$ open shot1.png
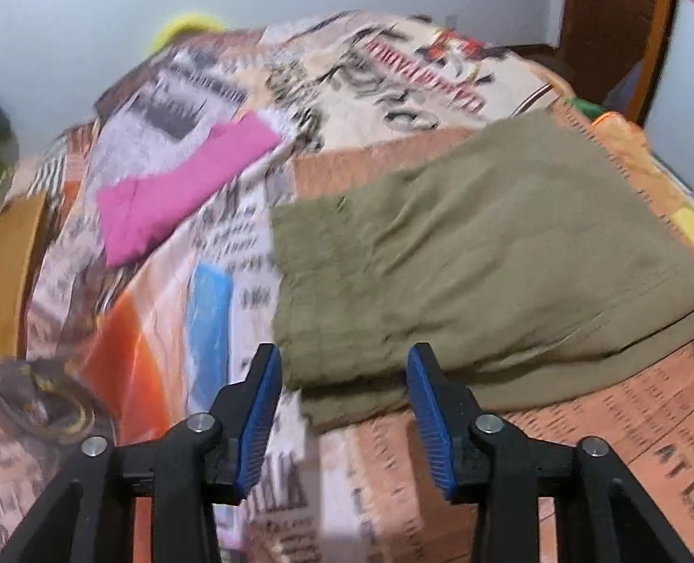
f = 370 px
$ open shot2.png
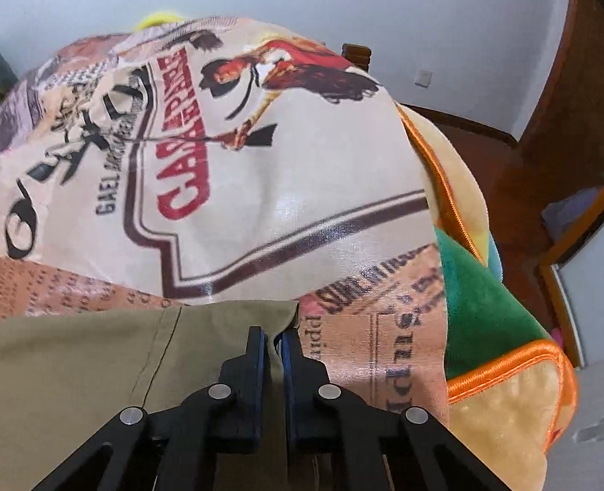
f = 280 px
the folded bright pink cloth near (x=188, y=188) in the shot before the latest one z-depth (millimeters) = 389
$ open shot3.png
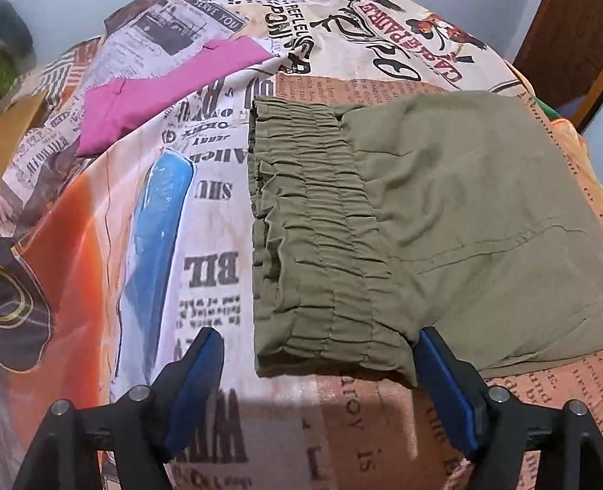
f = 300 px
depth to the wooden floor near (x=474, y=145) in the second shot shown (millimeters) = 1371
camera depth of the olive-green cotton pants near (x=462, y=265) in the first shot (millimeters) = 195
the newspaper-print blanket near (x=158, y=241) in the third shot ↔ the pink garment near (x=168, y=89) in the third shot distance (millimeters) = 233
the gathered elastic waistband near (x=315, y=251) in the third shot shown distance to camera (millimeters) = 119
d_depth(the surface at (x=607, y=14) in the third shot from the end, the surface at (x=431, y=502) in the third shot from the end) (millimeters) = 1101
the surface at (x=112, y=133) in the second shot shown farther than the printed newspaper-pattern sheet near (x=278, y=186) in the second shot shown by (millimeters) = 38
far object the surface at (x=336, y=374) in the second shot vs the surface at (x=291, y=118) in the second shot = surface at (x=291, y=118) in the second shot
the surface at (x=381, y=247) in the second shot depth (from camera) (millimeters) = 128
